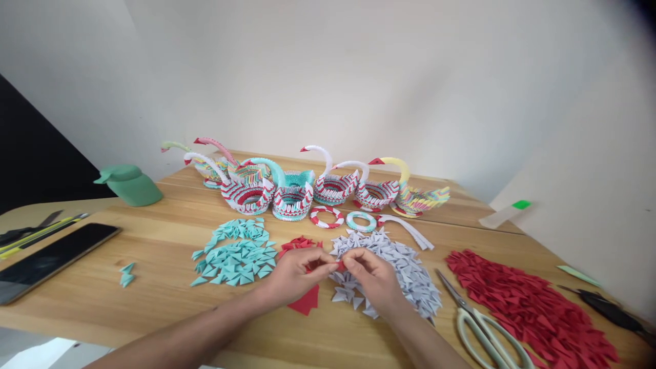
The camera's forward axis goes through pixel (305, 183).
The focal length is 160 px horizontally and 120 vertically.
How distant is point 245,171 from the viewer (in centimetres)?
55.0

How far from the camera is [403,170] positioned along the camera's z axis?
46.2 centimetres

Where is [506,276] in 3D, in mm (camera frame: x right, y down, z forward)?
(429, 264, 344)

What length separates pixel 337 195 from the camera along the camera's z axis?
465 mm

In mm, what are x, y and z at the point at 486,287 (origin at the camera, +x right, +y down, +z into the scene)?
(358, 273, 318)

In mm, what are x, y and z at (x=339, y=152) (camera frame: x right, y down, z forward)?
(142, -177, 687)

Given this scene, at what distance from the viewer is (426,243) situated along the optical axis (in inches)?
16.02

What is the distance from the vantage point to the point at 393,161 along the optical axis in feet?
1.481

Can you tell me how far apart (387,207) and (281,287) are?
45.8cm

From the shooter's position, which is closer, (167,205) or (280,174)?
(280,174)

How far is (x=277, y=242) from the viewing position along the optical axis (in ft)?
1.239

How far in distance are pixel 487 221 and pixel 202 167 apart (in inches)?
37.37

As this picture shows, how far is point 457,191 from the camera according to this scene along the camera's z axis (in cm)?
72.4

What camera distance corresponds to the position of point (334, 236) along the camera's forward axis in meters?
0.411

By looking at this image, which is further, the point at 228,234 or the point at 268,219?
the point at 268,219

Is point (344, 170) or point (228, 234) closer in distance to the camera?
point (228, 234)

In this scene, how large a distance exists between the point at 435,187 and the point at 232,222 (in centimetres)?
82.7

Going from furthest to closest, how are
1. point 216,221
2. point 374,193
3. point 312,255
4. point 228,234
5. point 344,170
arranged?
point 344,170 > point 374,193 > point 216,221 > point 228,234 > point 312,255

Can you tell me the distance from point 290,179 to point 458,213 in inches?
23.58

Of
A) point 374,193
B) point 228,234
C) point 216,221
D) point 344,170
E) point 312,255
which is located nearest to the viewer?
point 312,255

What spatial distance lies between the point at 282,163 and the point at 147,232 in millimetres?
533

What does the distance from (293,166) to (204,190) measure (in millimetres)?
381

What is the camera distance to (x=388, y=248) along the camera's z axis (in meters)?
0.377
